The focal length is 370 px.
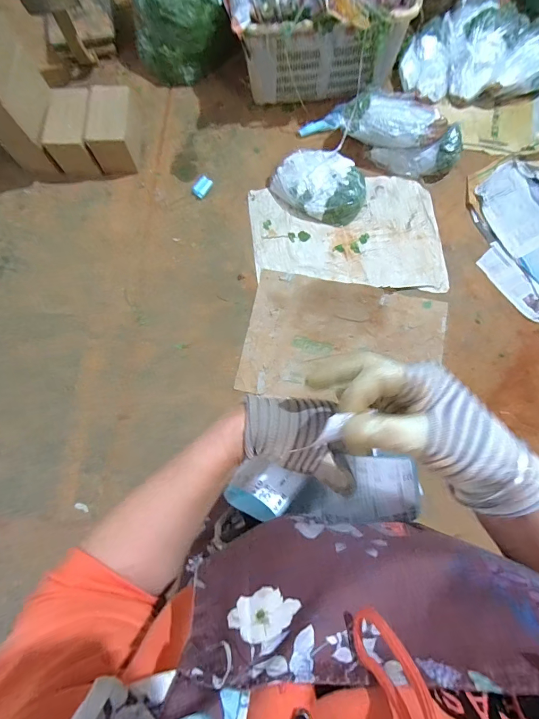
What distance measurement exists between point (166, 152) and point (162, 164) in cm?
5.8

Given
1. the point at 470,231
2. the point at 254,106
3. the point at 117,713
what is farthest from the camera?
the point at 254,106

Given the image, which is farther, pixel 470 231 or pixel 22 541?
pixel 470 231

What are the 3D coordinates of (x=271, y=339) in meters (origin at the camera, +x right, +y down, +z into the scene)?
(0.007, -0.077, 1.376)

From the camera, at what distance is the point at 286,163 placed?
1.439 meters

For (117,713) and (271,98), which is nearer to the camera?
(117,713)

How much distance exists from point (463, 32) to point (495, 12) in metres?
0.118

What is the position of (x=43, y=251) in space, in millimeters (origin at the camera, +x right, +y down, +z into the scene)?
(-929, -442, 1505)

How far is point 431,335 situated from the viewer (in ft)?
4.485

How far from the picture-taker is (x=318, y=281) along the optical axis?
1.416 metres

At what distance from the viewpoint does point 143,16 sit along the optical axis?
1.439 meters

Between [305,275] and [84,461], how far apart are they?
1062 mm

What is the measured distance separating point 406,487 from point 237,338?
1119mm

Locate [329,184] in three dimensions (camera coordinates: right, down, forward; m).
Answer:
(0.229, -0.662, 1.389)

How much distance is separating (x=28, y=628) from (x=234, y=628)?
169mm

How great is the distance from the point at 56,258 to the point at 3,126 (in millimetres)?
464

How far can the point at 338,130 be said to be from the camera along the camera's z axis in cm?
141.8

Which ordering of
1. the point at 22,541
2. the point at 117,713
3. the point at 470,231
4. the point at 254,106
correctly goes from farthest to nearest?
the point at 254,106 → the point at 470,231 → the point at 22,541 → the point at 117,713

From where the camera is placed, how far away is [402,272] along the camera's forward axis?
4.616ft

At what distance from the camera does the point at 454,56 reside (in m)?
1.458

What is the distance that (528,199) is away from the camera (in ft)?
4.701

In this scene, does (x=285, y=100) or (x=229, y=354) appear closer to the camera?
(x=229, y=354)

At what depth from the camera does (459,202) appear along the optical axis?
144.9cm
